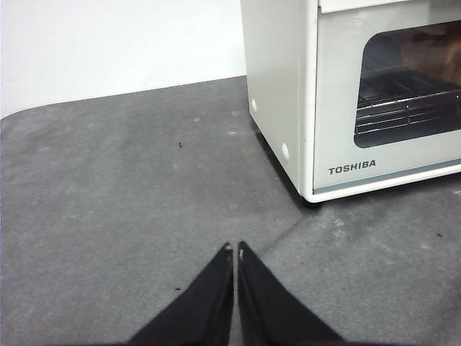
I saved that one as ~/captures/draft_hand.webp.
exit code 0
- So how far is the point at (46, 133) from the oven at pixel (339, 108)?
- Looks like 49.5 centimetres.
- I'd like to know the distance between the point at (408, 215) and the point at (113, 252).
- I'd say 26.7 centimetres.
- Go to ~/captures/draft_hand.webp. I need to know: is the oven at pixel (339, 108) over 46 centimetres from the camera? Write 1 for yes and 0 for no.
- 0
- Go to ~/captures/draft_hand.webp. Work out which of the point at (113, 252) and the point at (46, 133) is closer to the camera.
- the point at (113, 252)
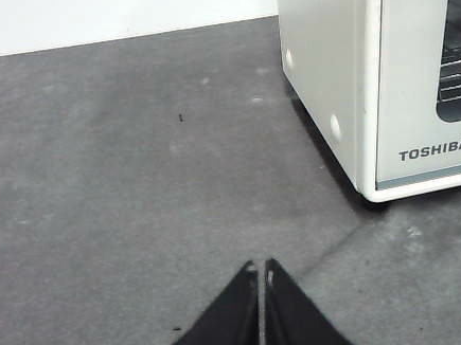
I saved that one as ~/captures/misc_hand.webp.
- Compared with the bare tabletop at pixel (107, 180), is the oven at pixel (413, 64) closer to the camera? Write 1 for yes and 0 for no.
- 1
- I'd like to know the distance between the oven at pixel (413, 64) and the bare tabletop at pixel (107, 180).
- That's roughly 25.0 centimetres.
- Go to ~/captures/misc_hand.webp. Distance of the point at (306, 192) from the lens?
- Roughly 33.7 centimetres from the viewpoint.
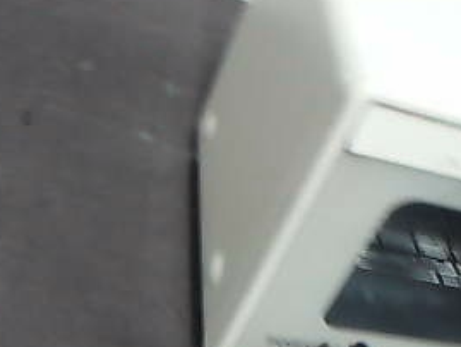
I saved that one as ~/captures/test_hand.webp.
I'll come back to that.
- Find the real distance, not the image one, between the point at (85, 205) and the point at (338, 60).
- 23.4 centimetres
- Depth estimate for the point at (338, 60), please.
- 29.7 centimetres from the camera.
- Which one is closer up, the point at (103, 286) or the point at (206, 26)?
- The point at (103, 286), it seems.
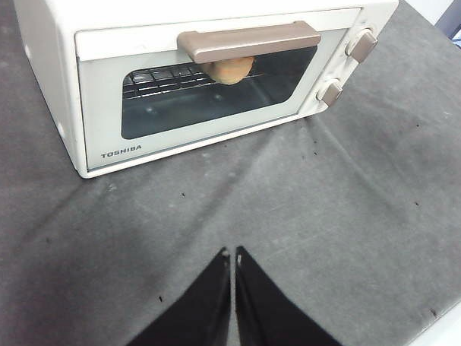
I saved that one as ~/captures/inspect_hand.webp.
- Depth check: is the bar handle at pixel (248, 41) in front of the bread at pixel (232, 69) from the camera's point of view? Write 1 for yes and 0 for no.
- 1
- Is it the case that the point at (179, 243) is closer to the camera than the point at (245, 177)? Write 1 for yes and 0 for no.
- 1
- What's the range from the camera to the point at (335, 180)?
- Maybe 49.2 centimetres.
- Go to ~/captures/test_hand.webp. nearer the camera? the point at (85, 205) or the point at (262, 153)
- Should be the point at (262, 153).
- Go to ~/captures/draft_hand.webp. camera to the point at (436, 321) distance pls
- The camera is 21.1 centimetres from the point at (436, 321).
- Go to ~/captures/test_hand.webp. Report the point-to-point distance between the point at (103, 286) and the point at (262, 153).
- ~13.2 centimetres
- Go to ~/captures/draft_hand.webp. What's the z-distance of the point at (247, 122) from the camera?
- The depth is 50.1 centimetres.
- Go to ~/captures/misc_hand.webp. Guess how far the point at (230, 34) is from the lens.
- Somewhere near 64.6 centimetres.
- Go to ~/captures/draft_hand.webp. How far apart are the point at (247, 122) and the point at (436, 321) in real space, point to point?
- Approximately 35.7 centimetres.
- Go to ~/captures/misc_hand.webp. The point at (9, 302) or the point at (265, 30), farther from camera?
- The point at (265, 30) is the more distant one.
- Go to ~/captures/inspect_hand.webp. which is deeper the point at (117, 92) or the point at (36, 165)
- The point at (36, 165) is farther.
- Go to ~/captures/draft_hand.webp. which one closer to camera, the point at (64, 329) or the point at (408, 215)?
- The point at (64, 329) is nearer.
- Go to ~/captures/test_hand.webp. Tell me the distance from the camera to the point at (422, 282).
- Around 48.5 centimetres.
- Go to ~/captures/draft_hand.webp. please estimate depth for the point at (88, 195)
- Roughly 37.5 centimetres from the viewpoint.
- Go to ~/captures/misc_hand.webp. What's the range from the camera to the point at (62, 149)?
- Approximately 43.9 centimetres.
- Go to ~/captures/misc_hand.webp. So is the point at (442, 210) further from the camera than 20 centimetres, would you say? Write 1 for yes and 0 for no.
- 1
